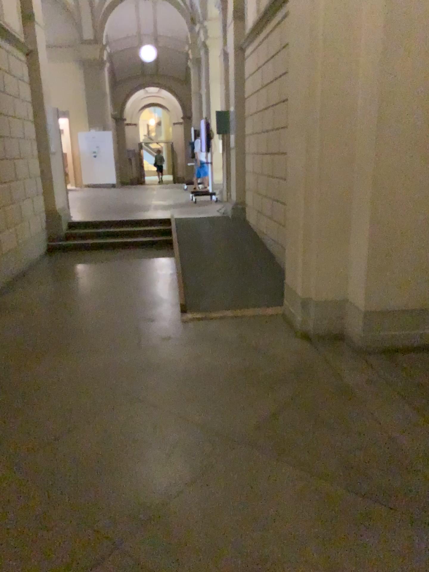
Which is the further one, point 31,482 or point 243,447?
point 243,447

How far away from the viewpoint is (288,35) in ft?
12.3

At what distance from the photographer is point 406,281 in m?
3.39

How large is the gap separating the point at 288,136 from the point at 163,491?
2.93 metres

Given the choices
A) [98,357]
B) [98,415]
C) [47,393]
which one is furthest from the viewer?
[98,357]

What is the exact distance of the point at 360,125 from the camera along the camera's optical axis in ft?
10.8

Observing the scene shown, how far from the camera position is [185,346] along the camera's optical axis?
3750 mm

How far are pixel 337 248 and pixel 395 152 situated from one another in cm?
80

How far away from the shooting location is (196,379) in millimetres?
3182

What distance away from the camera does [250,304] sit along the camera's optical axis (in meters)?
4.71

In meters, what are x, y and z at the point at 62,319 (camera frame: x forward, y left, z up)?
(4.40, 1.41, -0.37)

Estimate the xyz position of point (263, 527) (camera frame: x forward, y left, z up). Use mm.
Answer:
(1919, -204, -1007)

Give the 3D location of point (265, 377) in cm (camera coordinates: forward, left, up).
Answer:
(319, -35, -66)

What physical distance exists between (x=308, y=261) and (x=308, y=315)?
451 millimetres

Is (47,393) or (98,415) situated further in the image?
(47,393)

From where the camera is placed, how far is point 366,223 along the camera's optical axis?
134 inches

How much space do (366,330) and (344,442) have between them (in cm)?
133

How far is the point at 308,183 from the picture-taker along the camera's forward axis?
3623mm

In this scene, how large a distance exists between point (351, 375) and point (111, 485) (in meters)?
1.73

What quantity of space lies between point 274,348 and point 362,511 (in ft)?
5.70

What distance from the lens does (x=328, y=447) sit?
2.42 m

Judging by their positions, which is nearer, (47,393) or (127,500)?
(127,500)

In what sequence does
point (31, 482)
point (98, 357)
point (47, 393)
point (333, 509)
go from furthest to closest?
point (98, 357) → point (47, 393) → point (31, 482) → point (333, 509)
